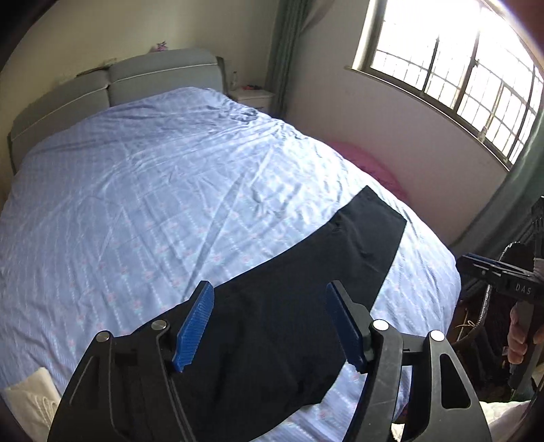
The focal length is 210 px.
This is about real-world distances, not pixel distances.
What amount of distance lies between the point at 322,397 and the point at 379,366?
1.107 ft

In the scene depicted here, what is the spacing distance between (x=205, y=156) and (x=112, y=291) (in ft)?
1.75

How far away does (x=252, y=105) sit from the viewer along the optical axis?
170.5 centimetres

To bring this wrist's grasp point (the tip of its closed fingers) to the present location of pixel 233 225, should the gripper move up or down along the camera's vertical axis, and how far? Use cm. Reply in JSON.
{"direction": "up", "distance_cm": 4.4}

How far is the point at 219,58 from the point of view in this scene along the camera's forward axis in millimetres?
1293

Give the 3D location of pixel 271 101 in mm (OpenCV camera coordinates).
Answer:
(18, -1276, 1805)

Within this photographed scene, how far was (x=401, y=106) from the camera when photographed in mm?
1074

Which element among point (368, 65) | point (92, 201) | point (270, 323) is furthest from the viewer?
point (368, 65)

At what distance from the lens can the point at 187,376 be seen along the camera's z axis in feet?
0.85

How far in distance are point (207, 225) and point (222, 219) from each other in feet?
0.14

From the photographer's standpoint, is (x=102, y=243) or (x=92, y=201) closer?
(x=102, y=243)

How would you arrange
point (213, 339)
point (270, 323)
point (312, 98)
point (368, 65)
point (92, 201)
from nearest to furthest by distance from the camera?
point (213, 339), point (270, 323), point (92, 201), point (368, 65), point (312, 98)

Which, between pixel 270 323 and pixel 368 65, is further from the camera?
pixel 368 65

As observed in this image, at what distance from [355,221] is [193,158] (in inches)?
22.63

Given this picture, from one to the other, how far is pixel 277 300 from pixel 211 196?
0.33 m

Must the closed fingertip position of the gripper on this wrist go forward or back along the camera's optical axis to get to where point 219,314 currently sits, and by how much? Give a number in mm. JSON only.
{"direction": "forward", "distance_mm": 215}

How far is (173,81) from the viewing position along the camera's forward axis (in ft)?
3.56

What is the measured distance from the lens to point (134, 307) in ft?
1.07

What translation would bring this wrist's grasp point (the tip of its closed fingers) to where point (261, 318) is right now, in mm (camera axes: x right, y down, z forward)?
(-14, 128, 228)

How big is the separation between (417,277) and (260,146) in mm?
732

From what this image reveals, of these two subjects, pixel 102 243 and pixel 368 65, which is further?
pixel 368 65

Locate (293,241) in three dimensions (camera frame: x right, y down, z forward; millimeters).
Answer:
(56, 30, 498)

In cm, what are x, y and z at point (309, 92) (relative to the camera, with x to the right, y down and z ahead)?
(36.2, -124.5, 158.9)

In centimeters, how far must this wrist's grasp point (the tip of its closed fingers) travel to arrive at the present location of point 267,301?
27.1

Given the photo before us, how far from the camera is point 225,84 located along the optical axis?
56.46 inches

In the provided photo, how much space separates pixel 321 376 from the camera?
0.29 m

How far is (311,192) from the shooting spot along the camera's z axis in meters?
0.64
